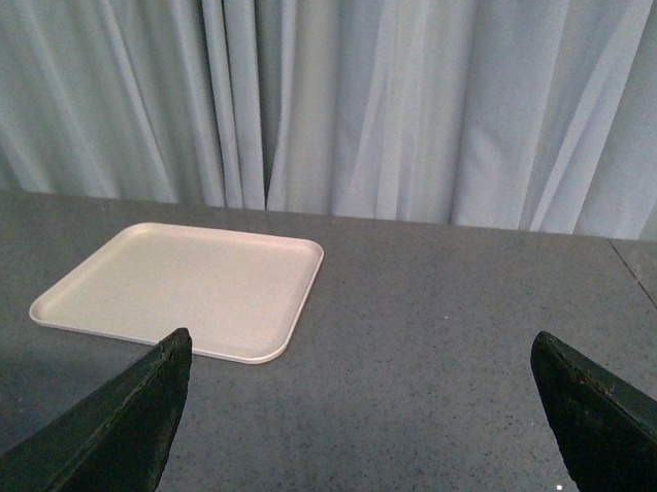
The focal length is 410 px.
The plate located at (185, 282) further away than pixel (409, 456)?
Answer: Yes.
